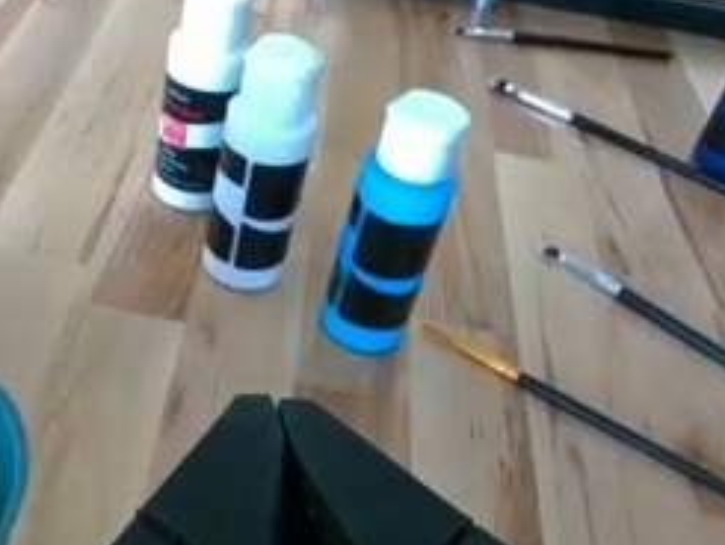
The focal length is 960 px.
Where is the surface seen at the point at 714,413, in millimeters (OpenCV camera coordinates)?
(133, 55, 397)

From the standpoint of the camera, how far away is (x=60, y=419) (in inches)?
12.39

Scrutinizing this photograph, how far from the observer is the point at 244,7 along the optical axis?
374mm

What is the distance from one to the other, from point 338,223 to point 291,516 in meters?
0.354

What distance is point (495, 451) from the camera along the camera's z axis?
1.159 ft

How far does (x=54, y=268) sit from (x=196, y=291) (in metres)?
0.058

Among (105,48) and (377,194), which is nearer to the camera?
(377,194)

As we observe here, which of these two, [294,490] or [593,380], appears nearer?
[294,490]

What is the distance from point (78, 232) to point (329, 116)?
168 millimetres

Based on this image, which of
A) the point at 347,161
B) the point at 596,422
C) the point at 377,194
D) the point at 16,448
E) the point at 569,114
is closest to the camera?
the point at 16,448

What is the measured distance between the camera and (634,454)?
1.212 ft

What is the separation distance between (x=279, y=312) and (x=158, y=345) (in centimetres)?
5.4

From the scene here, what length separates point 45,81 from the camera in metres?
0.479

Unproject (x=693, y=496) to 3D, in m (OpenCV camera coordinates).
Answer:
(0.114, 0.079, 0.360)

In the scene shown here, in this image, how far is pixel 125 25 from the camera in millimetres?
543

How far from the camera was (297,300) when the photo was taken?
1.284 ft

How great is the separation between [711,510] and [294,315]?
0.164 meters

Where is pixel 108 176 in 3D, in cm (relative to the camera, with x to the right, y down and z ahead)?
(-11.7, -4.4, 42.7)

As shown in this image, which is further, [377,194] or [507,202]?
[507,202]

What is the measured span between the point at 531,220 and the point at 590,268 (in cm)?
3.9

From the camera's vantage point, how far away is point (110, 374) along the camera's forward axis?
0.336 metres

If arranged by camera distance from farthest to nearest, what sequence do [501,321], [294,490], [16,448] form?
[501,321] → [16,448] → [294,490]

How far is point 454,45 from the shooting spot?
608mm
